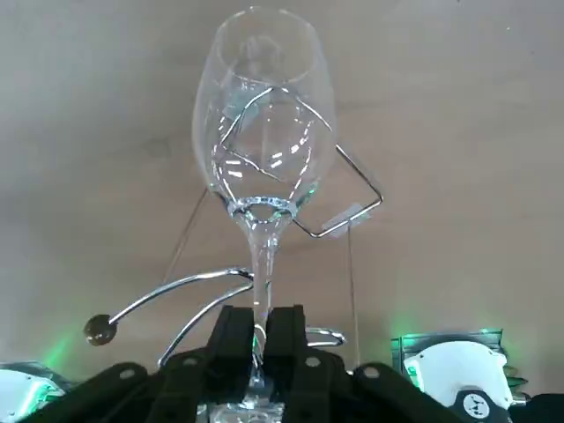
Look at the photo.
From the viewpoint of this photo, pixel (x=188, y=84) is 14.1 inches away.
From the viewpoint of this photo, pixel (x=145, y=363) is 31.4 inches away.
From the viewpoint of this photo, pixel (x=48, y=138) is 16.3 inches away.
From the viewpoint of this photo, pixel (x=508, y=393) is 23.4 inches away.
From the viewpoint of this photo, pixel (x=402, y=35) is 12.4 inches away.
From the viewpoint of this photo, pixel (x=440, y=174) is 16.1 inches away.
